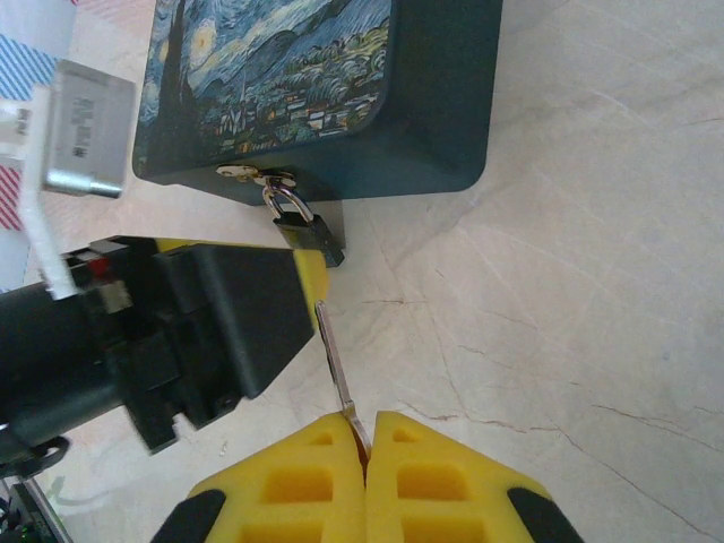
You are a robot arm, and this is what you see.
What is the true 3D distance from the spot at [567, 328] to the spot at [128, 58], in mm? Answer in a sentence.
The segment joining the spot at [567, 328] and the spot at [128, 58] has a length of 504 millimetres.
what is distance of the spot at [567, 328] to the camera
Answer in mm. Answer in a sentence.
The distance between the lens and the spot at [567, 328] is 160 millimetres.
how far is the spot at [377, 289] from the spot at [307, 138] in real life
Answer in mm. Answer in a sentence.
The straight-line distance between the spot at [307, 138] and the spot at [377, 289] is 90 millimetres.
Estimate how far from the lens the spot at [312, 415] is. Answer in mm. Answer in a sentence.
Judging by eye, the spot at [312, 415] is 234 millimetres from the camera.
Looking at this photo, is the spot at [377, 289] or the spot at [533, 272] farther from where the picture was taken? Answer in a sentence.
Checking the spot at [377, 289] against the spot at [533, 272], the farther from the camera turns out to be the spot at [377, 289].
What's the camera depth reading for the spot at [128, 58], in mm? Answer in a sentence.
From where the picture was taken, the spot at [128, 58] is about 464 millimetres away.
